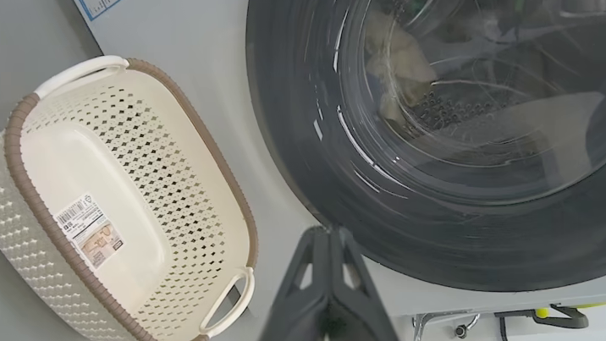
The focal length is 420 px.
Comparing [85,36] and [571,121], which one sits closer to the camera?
[571,121]

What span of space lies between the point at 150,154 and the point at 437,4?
385 millimetres

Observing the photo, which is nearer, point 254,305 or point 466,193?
point 466,193

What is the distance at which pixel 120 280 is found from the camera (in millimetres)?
511

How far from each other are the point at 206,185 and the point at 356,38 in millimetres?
264

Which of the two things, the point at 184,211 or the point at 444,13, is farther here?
the point at 184,211

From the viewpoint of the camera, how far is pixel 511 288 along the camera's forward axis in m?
0.436

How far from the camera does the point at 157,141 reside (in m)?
0.529

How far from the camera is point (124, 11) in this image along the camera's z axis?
1.688 ft

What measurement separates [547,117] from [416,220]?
173 millimetres

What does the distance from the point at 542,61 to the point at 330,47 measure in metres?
0.212

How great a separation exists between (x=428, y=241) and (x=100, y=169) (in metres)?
0.413

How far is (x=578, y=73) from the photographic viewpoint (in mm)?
379

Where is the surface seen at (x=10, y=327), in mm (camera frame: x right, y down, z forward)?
(-290, 157, 411)

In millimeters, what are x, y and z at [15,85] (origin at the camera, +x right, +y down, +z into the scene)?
(-326, -96, 478)

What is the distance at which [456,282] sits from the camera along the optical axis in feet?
1.507

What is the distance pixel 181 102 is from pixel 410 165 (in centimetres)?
28.1

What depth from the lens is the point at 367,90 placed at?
0.469m

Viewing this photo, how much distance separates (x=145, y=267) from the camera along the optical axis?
1.796ft

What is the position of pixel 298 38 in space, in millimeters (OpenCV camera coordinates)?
(-5, -134, 423)

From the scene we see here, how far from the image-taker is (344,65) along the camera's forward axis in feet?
1.494
